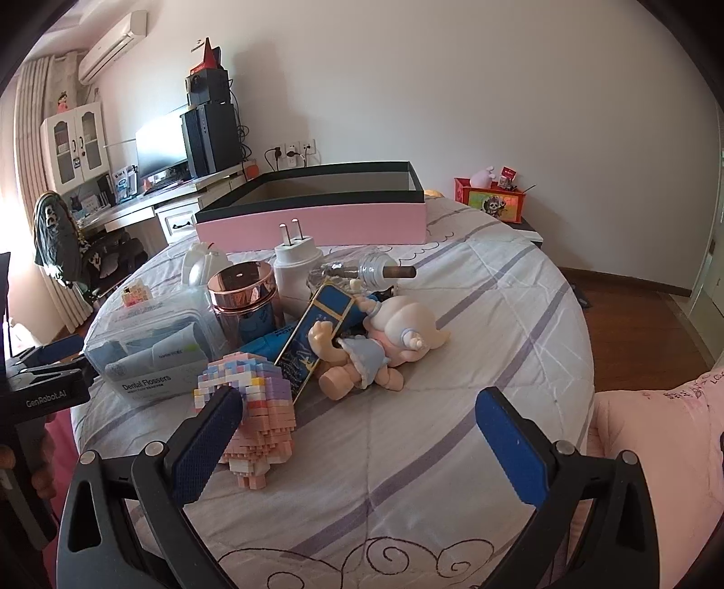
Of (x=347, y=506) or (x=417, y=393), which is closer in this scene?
(x=347, y=506)

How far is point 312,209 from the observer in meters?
0.283

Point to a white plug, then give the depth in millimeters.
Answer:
[294, 267], 189 millimeters

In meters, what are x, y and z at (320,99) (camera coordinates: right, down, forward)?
(-0.188, -1.086, 1.130)

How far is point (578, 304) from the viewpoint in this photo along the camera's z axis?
19.7 centimetres

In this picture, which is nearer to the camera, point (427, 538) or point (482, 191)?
point (427, 538)

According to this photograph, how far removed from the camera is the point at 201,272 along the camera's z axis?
210 millimetres

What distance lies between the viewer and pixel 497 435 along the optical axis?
85 millimetres

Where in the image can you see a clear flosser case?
(150, 358)

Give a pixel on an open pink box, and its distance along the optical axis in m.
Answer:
(317, 222), 0.292 m

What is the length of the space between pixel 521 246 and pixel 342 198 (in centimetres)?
20.8

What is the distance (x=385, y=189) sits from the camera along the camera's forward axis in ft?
1.555

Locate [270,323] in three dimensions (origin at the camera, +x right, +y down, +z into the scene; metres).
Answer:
(-0.056, 0.008, 0.175)

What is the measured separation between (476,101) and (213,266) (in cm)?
148.4

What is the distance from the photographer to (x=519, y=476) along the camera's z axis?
0.065 m

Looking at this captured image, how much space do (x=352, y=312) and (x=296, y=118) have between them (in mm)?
1495

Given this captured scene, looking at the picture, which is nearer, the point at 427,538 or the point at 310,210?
the point at 427,538

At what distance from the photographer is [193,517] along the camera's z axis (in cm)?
8.8

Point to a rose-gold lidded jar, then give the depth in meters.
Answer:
(245, 295), 0.158 meters

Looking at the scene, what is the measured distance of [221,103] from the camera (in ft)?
3.326

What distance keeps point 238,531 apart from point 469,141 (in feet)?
5.164

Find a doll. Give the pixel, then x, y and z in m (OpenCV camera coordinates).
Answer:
(376, 349), at (0.010, 0.021, 0.146)
